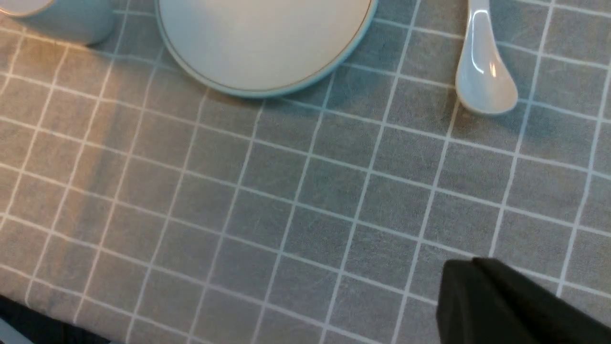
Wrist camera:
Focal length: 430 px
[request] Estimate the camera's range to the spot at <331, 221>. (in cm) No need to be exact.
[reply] 33 cm
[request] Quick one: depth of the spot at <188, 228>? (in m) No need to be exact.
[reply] 0.34 m
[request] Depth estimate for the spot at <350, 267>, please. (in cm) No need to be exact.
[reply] 32 cm
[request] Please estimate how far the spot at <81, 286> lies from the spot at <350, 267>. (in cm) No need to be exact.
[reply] 22 cm
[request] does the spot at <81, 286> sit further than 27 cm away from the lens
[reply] yes
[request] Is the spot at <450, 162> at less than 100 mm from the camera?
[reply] no
